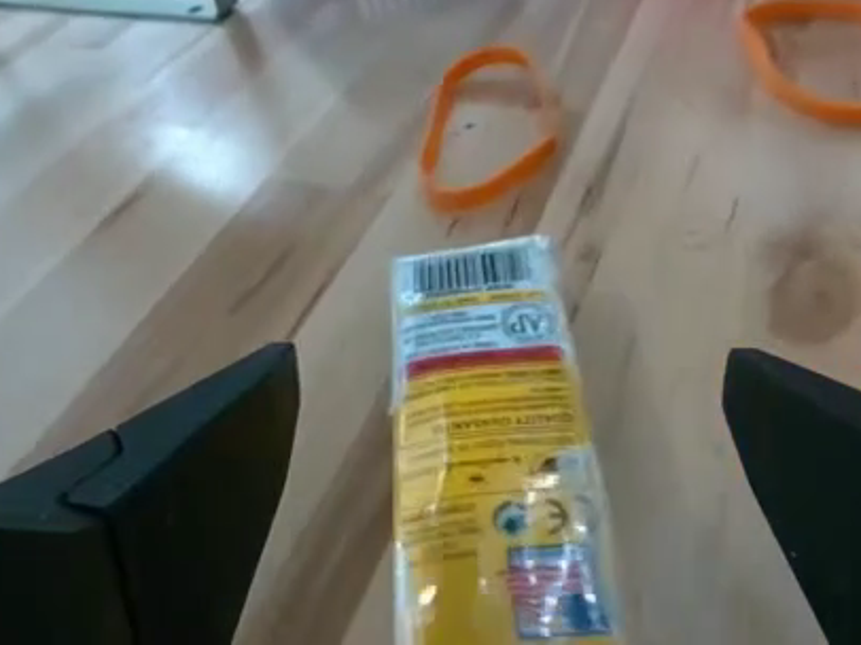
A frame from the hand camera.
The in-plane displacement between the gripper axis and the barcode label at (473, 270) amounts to 0.5 centimeters to the left and 0.4 centimeters up.
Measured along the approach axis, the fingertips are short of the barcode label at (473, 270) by 4.4 centimeters.
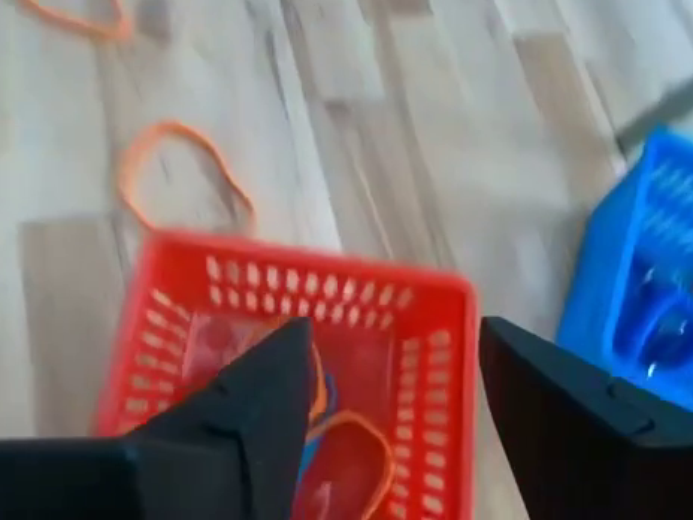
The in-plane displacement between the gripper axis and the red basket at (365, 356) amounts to 0.8 centimeters to the left and 6.0 centimeters down.
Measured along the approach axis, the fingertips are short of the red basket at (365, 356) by 8.3 centimeters.
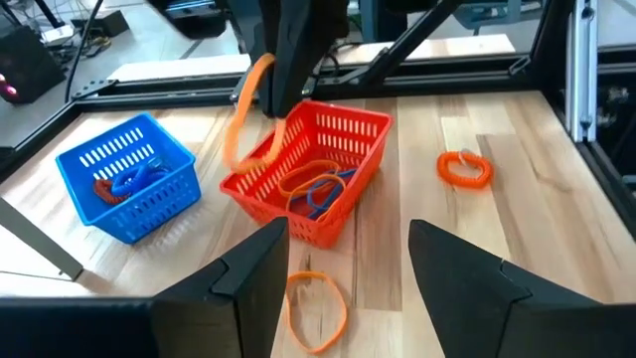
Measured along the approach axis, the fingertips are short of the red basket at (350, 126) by 25.8 centimeters.
